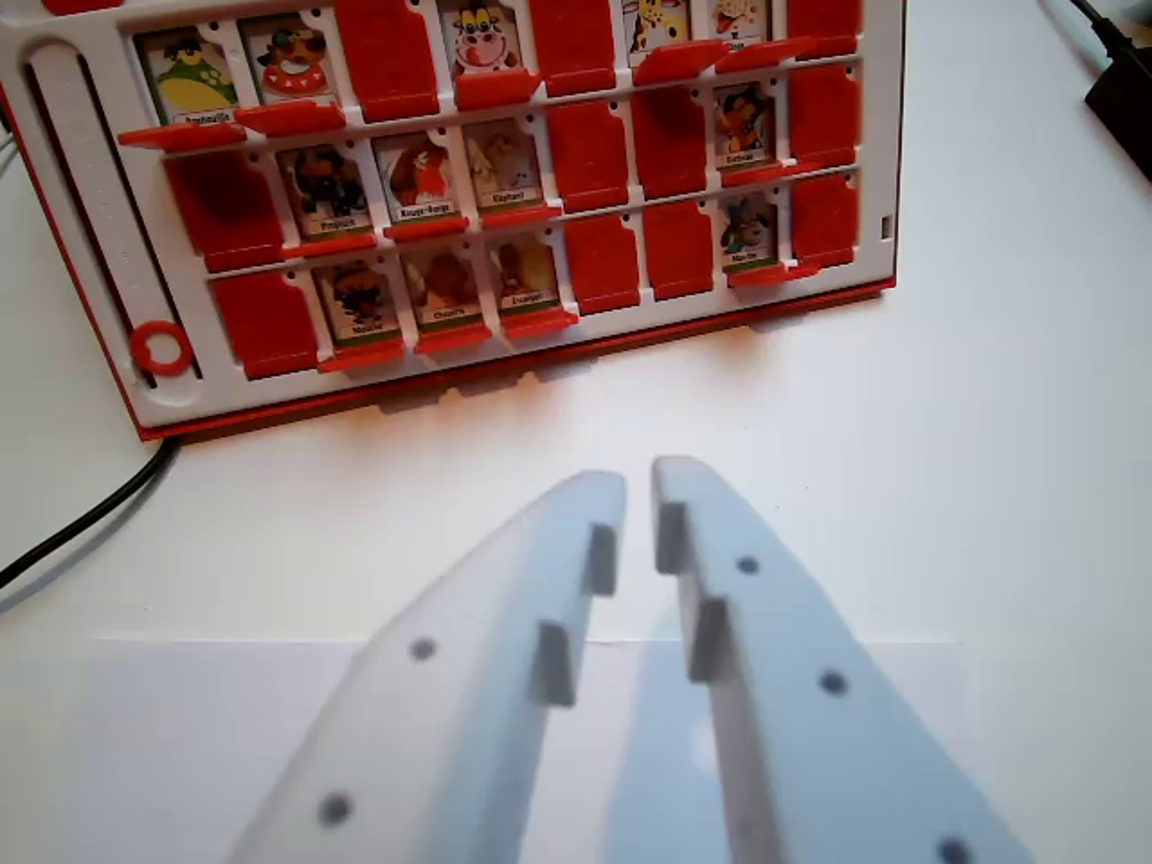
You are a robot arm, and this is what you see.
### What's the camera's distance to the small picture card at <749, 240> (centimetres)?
Roughly 26.0cm.

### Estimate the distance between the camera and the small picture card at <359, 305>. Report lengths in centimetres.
Estimated at 23.4cm.

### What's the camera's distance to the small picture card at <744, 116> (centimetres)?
The camera is 24.0cm from the small picture card at <744, 116>.

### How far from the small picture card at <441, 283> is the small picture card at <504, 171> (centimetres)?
It comes to 4.7cm.

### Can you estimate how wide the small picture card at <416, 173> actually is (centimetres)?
2.4cm

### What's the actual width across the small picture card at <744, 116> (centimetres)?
Looks like 2.3cm.

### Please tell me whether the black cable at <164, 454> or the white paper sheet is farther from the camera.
The black cable, by depth.

